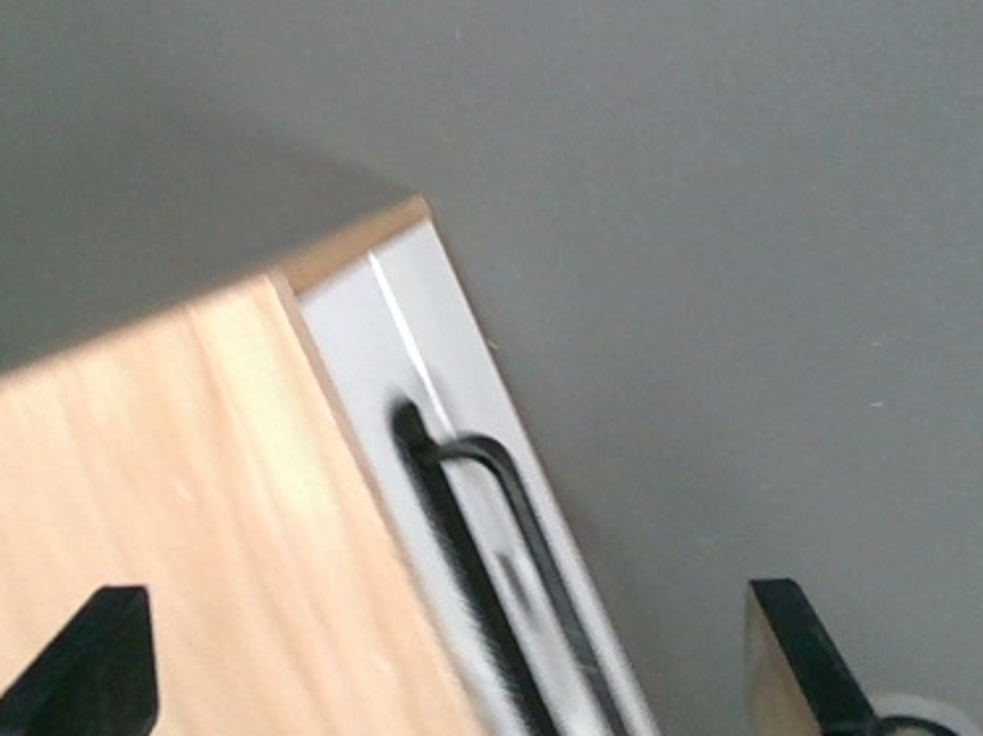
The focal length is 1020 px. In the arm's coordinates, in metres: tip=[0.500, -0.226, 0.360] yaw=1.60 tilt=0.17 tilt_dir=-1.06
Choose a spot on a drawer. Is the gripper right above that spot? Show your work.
Drawer: at (460, 478)
Where the gripper would land: (604, 265)
Error right in the image ~ -0.049 m
Error up in the image ~ -0.063 m
Image right, in the arm's axes = (cos(yaw), sin(yaw)) = (cos(1.60), sin(1.60)) = (-0.029, 1.000)
Image up, in the arm's axes = (-sin(yaw), cos(yaw)) = (-1.000, -0.029)
Move = error right * image right + error up * image up = -0.049 * (-0.029, 1.000) + (-0.063) * (-1.000, -0.029) = (0.064, -0.047) m
New position = tip + move = (0.500, -0.226) + (0.064, -0.047) = (0.564, -0.273) m
Length of the move = sqrt(0.064**2 + (-0.047)**2) = 0.079 m
Lined up (within 0.02 m)? 0.079 >= 0.02, so no
